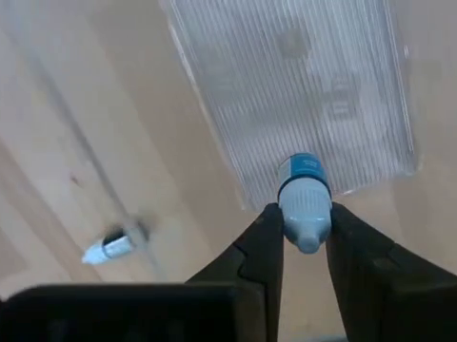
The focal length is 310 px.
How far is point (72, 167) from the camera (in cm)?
21.0
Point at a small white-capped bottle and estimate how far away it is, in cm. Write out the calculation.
Pixel: (304, 196)
Opposite edges: (279, 203), (330, 203)
Apparent size = 330 - 279 = 51 px
Physical size ≈ 1.6 cm
Distance from the camera = focal length * physical size / apparent size = 310 * 1.6 / 51 = 9.7 cm
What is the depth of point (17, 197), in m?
0.219
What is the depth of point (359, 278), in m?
0.072
